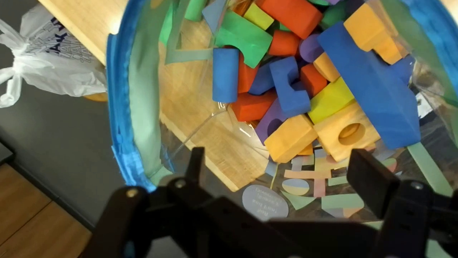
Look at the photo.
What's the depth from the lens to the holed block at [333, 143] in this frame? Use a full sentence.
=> The holed block at [333, 143] lies at roughly 374 mm from the camera.
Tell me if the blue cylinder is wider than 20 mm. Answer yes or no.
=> Yes.
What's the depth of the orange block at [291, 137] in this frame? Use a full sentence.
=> The range from the camera to the orange block at [291, 137] is 389 mm.
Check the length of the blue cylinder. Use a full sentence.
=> The longest measurement of the blue cylinder is around 77 mm.
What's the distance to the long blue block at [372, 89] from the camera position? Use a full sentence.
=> In camera coordinates, the long blue block at [372, 89] has a depth of 307 mm.
